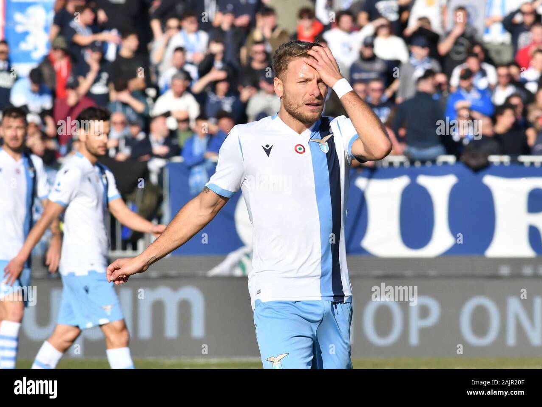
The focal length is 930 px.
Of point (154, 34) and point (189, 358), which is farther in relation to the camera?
point (154, 34)

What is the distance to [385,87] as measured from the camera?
13.2 m

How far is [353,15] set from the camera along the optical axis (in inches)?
544

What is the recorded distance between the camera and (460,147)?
1231 cm

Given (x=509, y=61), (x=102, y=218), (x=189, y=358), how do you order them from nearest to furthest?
(x=102, y=218) → (x=189, y=358) → (x=509, y=61)

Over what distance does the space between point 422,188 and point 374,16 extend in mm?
3470

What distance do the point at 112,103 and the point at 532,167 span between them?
18.7 feet

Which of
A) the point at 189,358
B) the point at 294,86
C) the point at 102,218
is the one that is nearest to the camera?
the point at 294,86

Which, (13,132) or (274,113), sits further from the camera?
(274,113)

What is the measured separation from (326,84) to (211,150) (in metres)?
6.78

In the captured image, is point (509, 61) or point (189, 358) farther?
point (509, 61)

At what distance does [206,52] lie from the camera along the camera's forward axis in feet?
44.3

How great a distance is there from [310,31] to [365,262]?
390cm

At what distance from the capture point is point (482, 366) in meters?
10.7

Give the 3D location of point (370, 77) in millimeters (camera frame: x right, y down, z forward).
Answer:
(1382, -1744, 12940)

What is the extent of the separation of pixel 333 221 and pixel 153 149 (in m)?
7.12

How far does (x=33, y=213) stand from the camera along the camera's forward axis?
10.4m

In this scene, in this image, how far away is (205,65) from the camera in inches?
528

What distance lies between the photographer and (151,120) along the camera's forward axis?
41.7 feet

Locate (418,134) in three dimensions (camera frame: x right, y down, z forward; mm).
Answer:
(1907, -888, 12090)

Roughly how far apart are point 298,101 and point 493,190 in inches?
270

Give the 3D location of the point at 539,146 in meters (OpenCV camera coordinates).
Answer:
(3.48, -0.74, 12.14)

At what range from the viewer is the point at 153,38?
45.9ft
